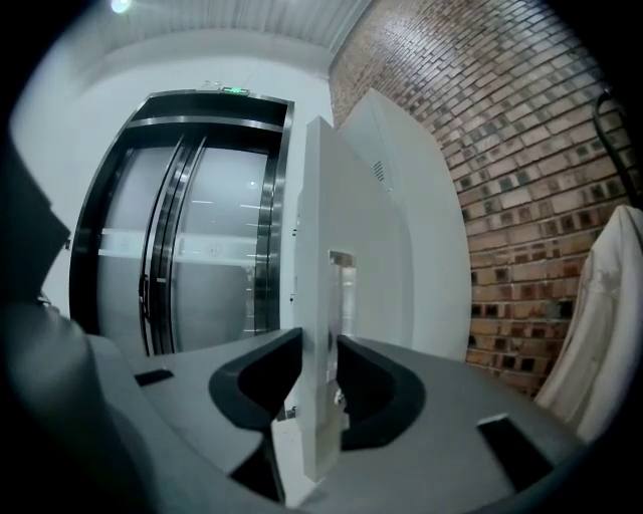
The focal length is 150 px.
**Question:** What's the z-distance of point (459, 293) from the camera, in cm? Number only.
**Answer:** 36.7

**Question:** Depth to point (438, 219), please. Give it in cm. Number only.
**Answer:** 35.2

**Question:** Estimate how far point (213, 199) lies from point (226, 319) in the physical scene. Give it in cm. Number only.
**Answer:** 104.1

**Question:** From where this photo was taken, how far away is point (283, 192), in cm? Number only.
**Answer:** 117.8

**Question:** What's the length of the vector from point (183, 243) to point (448, 300), in cm? Number only.
**Answer:** 163.8

**Question:** Need depth of point (183, 243) from the camera. Give it in cm. Number only.
**Answer:** 99.4

**Question:** Compute the norm of the vector from point (283, 192) to point (438, 219). Give it in cm. Number only.
**Answer:** 112.2

**Question:** Of point (226, 319) and point (448, 300), which lies nearer to the camera?
**Answer:** point (448, 300)

